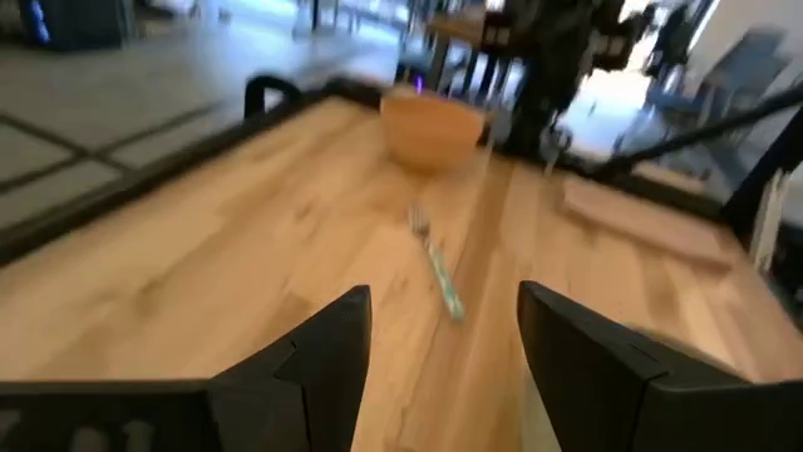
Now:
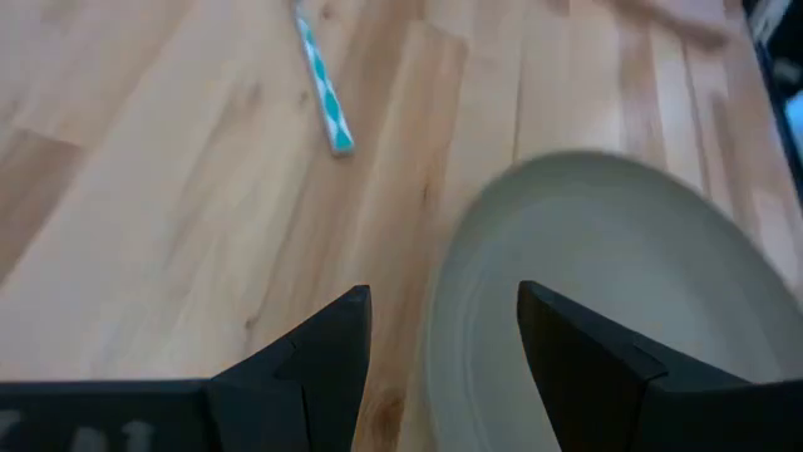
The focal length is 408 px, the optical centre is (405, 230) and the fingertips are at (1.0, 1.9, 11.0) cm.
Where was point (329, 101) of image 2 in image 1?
[448, 289]
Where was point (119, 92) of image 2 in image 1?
[334, 278]
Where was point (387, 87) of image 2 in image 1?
[481, 284]
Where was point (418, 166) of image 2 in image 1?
[504, 329]
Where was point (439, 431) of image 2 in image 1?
out of view
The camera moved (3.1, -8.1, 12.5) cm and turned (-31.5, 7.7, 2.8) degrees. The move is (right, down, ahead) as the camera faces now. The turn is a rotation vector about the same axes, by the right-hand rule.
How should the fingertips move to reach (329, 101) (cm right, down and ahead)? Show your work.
In image 1: (448, 289)
Lens distortion: small
Corrected for the turn = (448, 289) rotated by (31.5, -7.7, -2.8) degrees = (390, 54)
Parallax in x = 390 − 329 = 61 px
Pixels from centre = 390 − 405 = -15 px
Depth = (focal length × move right − pixels from centre × move ahead) ÷ parallax = (408 × 3.1 − (-15) × 12.5) ÷ 61 = (1264.8 − (-187.5)) ÷ 61 = 1452.3 ÷ 61 = 23.8 cm
Right of the camera = (x − centre x) × depth ÷ focal length = (329 − 405) × 23.8 ÷ 408 = -4.4 cm
Down from the camera = (y − centre y) × depth ÷ focal length = (101 − 230) × 23.8 ÷ 408 = -7.5 cm
Offset = (right, down, depth) − fingertips = (-4.4, -7.5, 23.8) − (1.0, 1.9, 11.0) = (-5.4, -9.4, 12.8) cm
Is that point where the fingertips would close? no
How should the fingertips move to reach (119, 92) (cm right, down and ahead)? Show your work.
In image 1: (334, 278)
Lens distortion: small
Corrected for the turn = (334, 278) rotated by (31.5, -7.7, -2.8) degrees = (262, 44)
Parallax in x = 262 − 119 = 143 px
Pixels from centre = 262 − 405 = -143 px
Depth = (focal length × move right − pixels from centre × move ahead) ÷ parallax = (408 × 3.1 − (-143) × 12.5) ÷ 143 = (1264.8 − (-1787.5)) ÷ 143 = 3052.3 ÷ 143 = 21.3 cm
Right of the camera ≈ -15.1 cm
Down from the camera ≈ -7.3 cm
Offset = (right, down, depth) − fingertips = (-15.1, -7.3, 21.3) − (1.0, 1.9, 11.0) = (-16.1, -9.2, 10.3) cm
Is that point where the fingertips would close? no
